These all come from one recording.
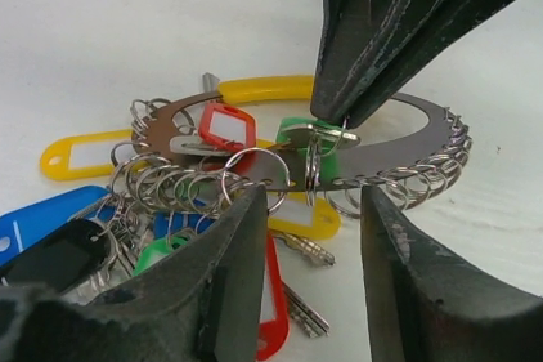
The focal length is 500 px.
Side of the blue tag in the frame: left.
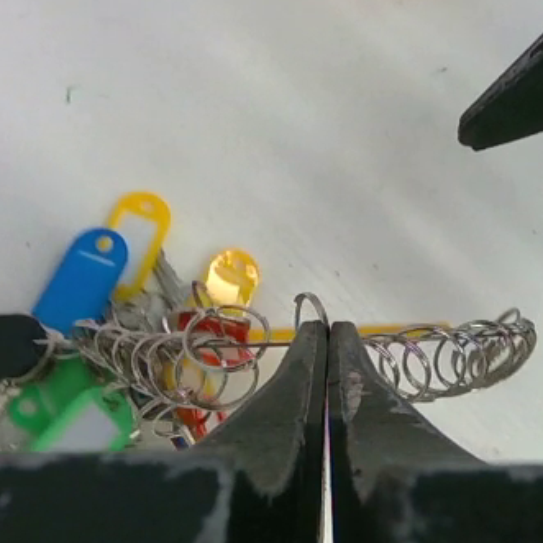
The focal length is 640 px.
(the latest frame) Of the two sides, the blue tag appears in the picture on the left.
